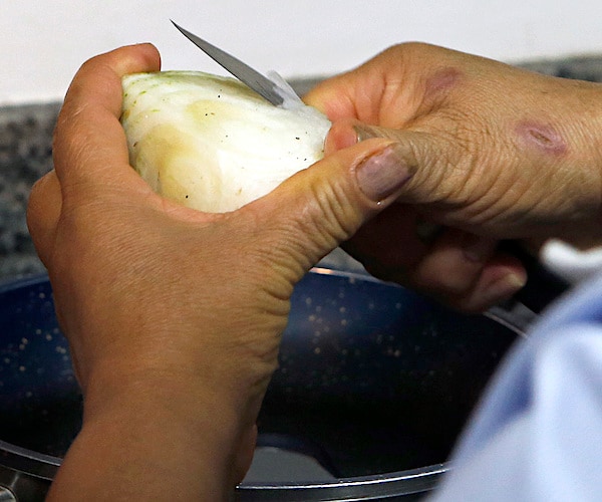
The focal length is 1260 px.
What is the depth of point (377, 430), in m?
0.531
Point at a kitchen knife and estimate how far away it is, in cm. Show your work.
Location: (240, 70)
Endpoints: (172, 22), (284, 99)
Apparent size = √((284 − 172)² + (99 − 22)²) = 136 px
True size ≈ 4.7 cm
Distance from the camera = focal length × true size ÷ apparent size = 1260 × 4.7 ÷ 136 = 43.5 cm
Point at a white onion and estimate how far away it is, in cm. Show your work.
Location: (214, 138)
Endpoints: (121, 121), (320, 156)
Apparent size = √((320 − 121)² + (156 − 121)²) = 202 px
True size ≈ 6.7 cm
Distance from the camera = focal length × true size ÷ apparent size = 1260 × 6.7 ÷ 202 = 41.8 cm
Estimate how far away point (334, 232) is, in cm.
38.4
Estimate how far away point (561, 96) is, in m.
0.483
